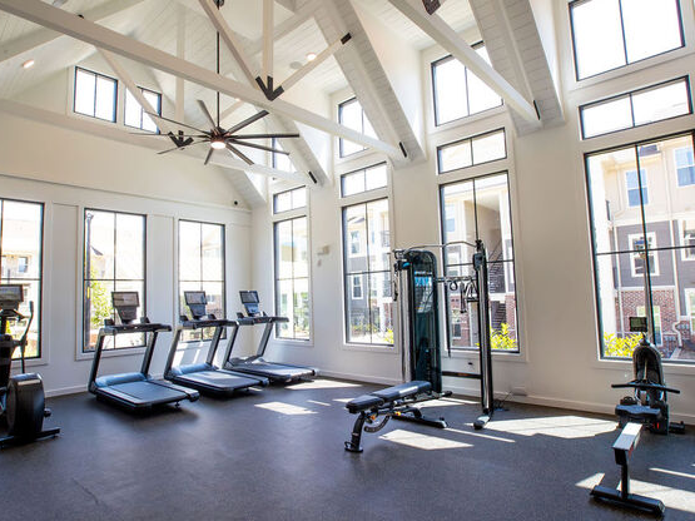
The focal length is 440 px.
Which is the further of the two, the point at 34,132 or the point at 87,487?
the point at 34,132

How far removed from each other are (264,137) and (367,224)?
3.03 m

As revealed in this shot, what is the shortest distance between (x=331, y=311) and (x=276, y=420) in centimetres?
321

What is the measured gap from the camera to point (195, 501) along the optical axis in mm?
3379

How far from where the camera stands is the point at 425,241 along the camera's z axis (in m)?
7.20

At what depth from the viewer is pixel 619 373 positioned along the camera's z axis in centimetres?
542

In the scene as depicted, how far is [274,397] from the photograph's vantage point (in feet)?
22.6

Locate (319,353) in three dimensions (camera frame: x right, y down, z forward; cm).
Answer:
(-55, 186, 878)

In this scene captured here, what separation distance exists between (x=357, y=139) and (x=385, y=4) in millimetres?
1969

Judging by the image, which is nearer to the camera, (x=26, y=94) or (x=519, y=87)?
(x=519, y=87)

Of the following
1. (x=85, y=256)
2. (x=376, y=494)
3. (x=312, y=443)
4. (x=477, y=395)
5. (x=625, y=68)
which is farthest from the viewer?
(x=85, y=256)

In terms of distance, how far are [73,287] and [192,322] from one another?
209 centimetres

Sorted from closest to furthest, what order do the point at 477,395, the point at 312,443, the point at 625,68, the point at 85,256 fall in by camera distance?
the point at 312,443, the point at 625,68, the point at 477,395, the point at 85,256

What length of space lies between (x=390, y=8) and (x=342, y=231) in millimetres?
3824

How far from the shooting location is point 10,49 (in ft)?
16.2

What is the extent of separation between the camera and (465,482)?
3.63 metres

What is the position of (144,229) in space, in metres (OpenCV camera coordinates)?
(-3.98, -0.60, 8.60)

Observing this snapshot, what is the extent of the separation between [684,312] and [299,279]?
6.49 meters

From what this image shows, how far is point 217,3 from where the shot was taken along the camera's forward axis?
625 centimetres

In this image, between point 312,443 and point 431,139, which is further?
point 431,139

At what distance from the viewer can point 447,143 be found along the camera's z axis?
705cm

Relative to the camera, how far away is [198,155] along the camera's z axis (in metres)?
7.53

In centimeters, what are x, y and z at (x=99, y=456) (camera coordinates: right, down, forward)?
(-250, 198, 442)
